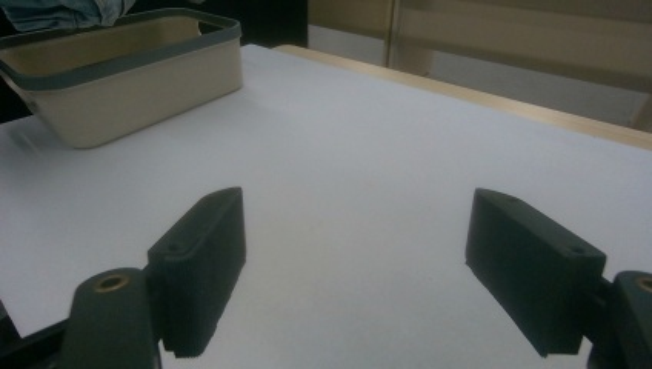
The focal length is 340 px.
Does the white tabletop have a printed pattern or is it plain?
The white tabletop is plain, with no printed pattern.

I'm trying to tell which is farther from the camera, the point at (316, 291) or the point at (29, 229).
the point at (29, 229)

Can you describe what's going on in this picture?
Two dark gripper fingers are spread open over a mostly empty white surface. A beige container with a grey-green rim sits at the upper left, with some bluish fabric visible just behind it. A light wooden-looking edge runs along the far side of the surface.

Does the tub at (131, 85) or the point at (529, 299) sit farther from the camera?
the tub at (131, 85)

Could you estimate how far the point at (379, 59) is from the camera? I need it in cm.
138.8 cm

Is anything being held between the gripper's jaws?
No, there's nothing between them.

